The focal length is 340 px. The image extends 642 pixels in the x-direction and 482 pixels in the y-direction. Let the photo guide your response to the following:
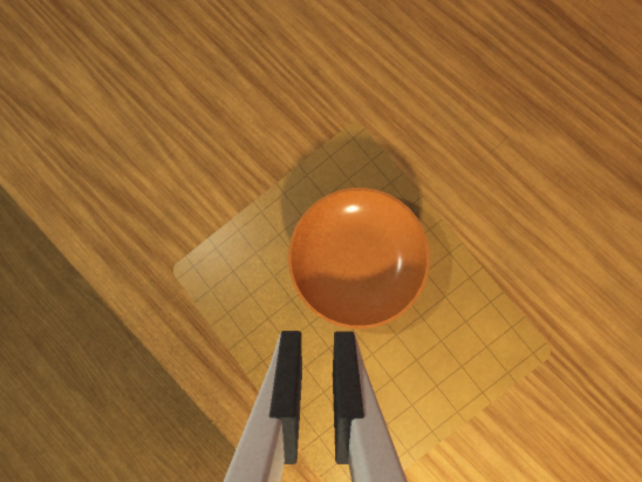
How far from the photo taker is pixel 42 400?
1139 millimetres

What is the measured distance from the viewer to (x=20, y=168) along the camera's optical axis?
1.303 feet

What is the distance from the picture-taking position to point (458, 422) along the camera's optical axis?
32.5 cm

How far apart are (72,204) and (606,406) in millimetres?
583

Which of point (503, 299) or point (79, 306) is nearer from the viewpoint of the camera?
point (503, 299)

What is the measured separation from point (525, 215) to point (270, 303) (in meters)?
0.271

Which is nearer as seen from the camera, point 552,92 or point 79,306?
point 552,92

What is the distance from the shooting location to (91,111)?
0.396 meters

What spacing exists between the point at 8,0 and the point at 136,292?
382 mm

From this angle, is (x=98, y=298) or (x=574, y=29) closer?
(x=574, y=29)

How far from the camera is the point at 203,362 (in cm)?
35.5

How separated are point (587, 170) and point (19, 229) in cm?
157.3

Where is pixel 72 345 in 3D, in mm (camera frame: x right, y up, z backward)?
(-831, -351, -1149)

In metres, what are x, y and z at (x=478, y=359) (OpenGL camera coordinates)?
(0.154, -0.116, -0.329)

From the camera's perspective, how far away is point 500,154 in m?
0.348

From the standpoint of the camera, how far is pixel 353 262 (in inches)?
13.65

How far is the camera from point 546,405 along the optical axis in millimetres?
320
